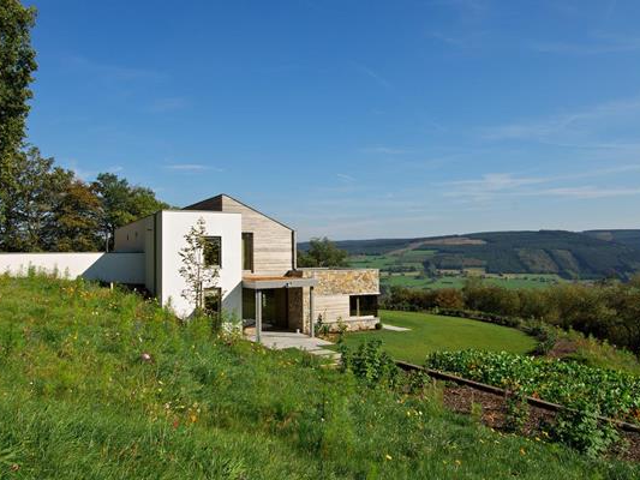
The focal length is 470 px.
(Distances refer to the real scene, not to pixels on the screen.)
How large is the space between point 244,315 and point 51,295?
34.3 ft

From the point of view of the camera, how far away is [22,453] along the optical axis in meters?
2.56

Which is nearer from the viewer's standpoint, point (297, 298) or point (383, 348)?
point (383, 348)

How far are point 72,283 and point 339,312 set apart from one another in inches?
488

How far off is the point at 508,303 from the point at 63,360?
99.6 feet

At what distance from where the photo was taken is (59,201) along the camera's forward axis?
36.0 m

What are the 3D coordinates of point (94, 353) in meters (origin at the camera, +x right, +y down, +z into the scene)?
(-3.13, 1.57, 6.60)

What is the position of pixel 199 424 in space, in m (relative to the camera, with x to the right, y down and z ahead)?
(-1.15, 1.76, 4.55)

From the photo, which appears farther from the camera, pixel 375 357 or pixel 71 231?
pixel 71 231

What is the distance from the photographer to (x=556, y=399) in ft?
27.3

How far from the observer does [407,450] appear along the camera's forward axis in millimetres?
4814

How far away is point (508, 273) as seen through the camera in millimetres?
69509

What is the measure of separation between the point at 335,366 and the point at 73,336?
5.47 m

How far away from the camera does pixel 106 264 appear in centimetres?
2076

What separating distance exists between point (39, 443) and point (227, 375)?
4.25 m

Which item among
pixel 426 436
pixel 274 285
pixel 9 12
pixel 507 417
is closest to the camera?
pixel 426 436

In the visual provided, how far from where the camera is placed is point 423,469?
166 inches

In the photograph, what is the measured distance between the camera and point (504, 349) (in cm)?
1923

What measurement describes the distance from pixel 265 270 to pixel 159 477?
1999cm

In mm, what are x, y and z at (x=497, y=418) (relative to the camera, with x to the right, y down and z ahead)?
(2680, 2689, 7139)

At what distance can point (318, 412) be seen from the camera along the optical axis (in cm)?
555

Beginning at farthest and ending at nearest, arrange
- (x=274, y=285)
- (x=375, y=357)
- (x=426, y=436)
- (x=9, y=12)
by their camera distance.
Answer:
(x=274, y=285), (x=9, y=12), (x=375, y=357), (x=426, y=436)

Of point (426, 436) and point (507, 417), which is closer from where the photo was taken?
point (426, 436)
